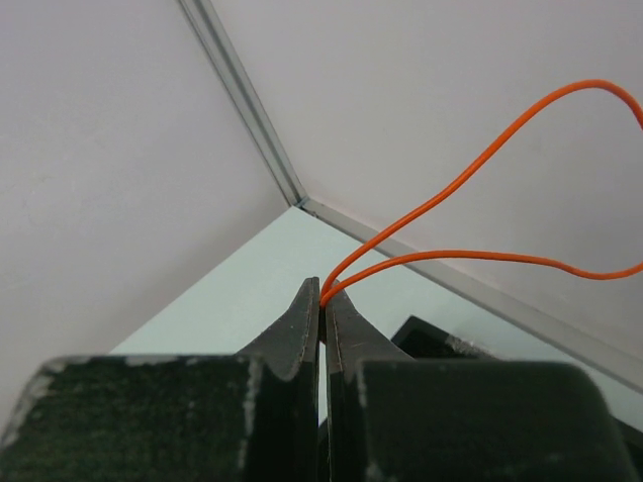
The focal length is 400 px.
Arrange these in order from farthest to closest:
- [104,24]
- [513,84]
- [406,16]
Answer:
[104,24], [406,16], [513,84]

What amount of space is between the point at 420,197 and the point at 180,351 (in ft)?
1.139

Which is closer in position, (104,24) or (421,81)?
(421,81)

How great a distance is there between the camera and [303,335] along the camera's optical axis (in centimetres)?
9.1

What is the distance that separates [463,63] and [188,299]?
467mm

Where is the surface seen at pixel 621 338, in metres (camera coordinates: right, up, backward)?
(0.246, -0.080, -0.317)

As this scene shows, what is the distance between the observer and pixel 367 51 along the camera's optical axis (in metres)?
0.327

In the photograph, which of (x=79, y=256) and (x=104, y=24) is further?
(x=79, y=256)

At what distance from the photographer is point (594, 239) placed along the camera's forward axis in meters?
0.276

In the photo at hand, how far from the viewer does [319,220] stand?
0.594m

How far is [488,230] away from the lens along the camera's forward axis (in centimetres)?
36.1

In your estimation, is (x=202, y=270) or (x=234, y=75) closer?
(x=234, y=75)

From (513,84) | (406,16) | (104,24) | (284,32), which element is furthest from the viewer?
(104,24)

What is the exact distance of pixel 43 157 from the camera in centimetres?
46.5

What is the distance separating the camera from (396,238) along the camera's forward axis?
1.701ft

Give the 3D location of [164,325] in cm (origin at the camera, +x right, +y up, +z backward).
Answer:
(-21.7, -11.7, -54.6)

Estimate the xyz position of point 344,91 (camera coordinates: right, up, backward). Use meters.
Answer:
(0.023, 0.148, -0.391)

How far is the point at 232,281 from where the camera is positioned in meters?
0.564

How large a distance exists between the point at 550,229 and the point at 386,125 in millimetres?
170

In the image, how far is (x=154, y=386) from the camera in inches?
1.29

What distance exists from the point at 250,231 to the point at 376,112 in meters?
0.357

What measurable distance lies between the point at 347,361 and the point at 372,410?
0.044 m

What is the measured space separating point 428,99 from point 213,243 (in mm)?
430
